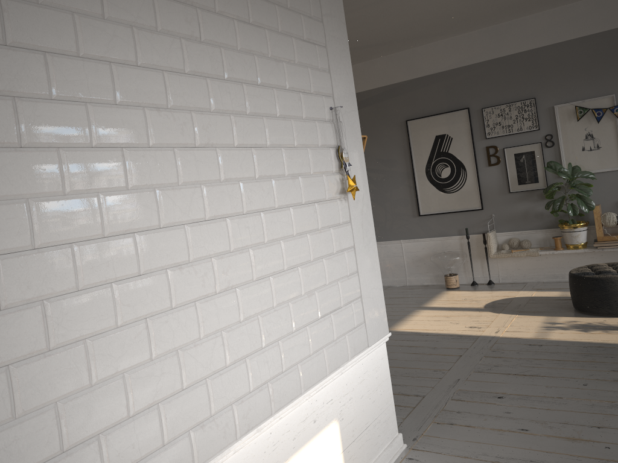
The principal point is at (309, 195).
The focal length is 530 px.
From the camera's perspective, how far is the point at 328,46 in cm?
254

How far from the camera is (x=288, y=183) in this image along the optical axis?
6.98 ft

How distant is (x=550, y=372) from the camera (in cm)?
345

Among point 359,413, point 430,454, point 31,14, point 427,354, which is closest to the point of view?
point 31,14

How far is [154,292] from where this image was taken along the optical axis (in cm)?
151

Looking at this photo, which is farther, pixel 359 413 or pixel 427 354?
pixel 427 354

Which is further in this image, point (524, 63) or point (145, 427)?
point (524, 63)

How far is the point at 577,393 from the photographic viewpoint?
10.1ft

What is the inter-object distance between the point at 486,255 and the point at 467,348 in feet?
7.82

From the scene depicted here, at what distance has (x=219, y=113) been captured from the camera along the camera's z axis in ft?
6.05

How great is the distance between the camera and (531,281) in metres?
6.14

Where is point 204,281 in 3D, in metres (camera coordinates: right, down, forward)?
(-0.33, 0.27, 1.68)

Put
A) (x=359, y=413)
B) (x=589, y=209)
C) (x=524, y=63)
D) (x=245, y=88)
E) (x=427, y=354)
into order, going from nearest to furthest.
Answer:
(x=245, y=88) → (x=359, y=413) → (x=427, y=354) → (x=589, y=209) → (x=524, y=63)

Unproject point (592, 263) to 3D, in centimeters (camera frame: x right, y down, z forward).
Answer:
(309, 74, 582)

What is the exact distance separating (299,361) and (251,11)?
1.36 m

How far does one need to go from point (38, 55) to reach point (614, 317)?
464 centimetres

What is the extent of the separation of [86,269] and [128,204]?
0.22 meters

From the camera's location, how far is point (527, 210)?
6138mm

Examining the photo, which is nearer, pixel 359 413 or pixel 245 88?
pixel 245 88

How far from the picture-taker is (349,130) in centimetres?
262

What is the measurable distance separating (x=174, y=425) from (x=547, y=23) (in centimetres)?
587

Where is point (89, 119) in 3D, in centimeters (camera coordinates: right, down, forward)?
(-58, -20, 141)

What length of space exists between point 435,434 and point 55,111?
2.48m
